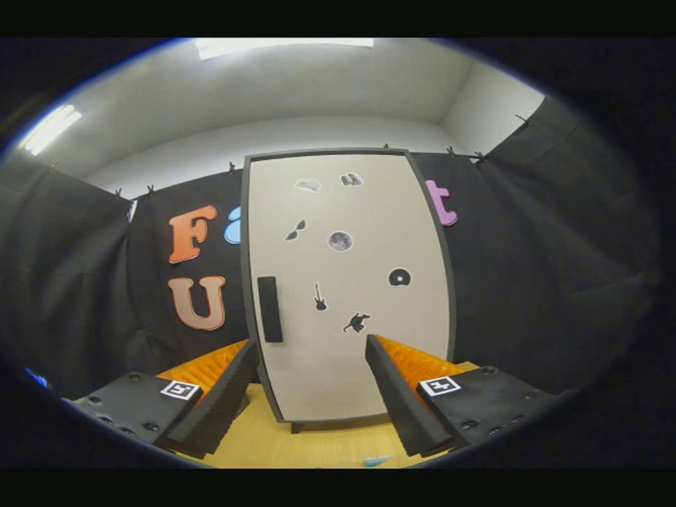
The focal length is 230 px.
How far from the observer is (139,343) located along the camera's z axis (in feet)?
2.16

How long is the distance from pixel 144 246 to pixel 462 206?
157.2 cm

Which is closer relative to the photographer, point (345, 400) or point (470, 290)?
point (345, 400)

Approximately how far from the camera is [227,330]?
0.77 m

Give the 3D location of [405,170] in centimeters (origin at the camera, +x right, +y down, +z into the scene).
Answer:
(15.9, -21.8, 48.1)

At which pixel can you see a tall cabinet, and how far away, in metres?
(348,282), 0.419 metres

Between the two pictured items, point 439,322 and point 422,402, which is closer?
point 422,402

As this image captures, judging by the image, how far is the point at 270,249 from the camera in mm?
422

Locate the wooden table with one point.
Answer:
(306,443)

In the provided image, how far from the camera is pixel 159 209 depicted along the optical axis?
0.94 m

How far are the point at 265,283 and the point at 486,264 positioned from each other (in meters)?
0.95

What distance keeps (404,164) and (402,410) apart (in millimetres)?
533

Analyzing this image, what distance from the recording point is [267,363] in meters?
0.38

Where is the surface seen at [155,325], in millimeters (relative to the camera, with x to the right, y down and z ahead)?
(-804, 365, 740)

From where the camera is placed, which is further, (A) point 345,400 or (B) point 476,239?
(B) point 476,239

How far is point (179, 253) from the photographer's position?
2.780 ft

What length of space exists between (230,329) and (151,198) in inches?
38.86

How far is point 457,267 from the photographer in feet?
3.00

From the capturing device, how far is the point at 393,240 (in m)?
0.44

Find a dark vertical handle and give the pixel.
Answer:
[270, 308]
